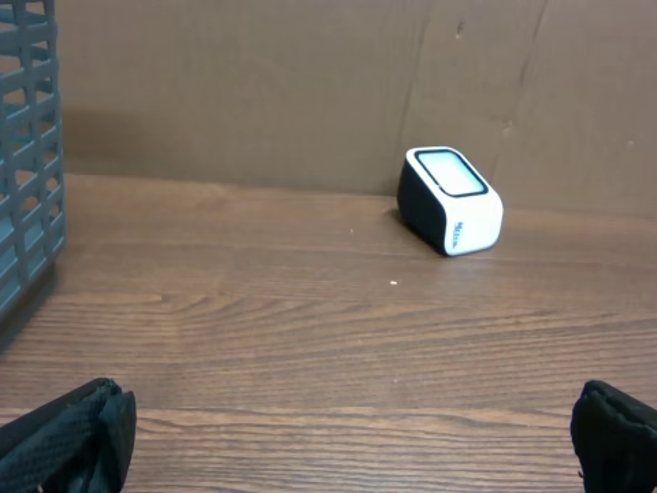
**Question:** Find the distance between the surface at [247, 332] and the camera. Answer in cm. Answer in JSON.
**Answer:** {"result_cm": 36.2}

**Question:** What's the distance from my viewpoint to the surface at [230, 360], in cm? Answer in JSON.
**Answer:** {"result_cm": 33.3}

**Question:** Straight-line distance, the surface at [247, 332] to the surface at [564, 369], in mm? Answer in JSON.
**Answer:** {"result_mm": 265}

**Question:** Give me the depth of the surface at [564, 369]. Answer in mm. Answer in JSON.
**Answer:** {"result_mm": 366}

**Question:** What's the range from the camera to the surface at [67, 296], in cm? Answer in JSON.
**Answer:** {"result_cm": 37.4}

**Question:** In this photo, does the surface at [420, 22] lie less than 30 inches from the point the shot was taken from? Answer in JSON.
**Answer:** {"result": true}

